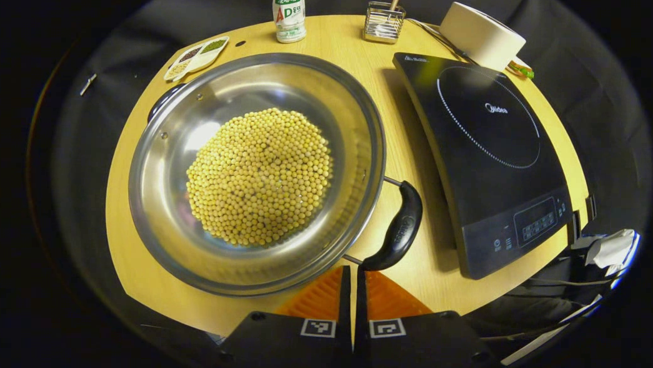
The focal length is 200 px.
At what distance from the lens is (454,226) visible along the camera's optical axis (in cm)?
16.2

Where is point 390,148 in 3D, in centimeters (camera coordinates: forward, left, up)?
(23.8, -8.0, 5.1)

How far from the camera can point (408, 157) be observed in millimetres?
233

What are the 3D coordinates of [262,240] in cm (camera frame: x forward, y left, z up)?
(19.6, 6.9, -6.7)

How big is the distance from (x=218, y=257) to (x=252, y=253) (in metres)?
0.04

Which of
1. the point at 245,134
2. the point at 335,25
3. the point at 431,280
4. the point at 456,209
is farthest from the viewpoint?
the point at 335,25

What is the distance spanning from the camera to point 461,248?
5.98 inches

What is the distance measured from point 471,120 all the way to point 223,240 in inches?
13.06

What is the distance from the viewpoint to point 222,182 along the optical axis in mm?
218

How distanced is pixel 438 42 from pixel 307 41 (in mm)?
340

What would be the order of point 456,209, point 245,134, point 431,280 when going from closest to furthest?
point 456,209, point 431,280, point 245,134

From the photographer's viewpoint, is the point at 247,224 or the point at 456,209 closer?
the point at 456,209

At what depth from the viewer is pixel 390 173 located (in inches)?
8.98

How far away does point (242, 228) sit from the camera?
0.20m

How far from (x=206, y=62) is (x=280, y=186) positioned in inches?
15.31

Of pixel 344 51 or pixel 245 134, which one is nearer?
pixel 245 134

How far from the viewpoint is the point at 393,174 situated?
22.7 cm

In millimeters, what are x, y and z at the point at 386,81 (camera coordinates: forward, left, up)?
(278, -94, 192)

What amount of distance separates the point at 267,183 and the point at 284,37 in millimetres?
359

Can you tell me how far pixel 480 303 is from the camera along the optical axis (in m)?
0.17

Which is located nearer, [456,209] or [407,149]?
[456,209]

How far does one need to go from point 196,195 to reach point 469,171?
314 mm

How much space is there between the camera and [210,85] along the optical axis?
0.21 m
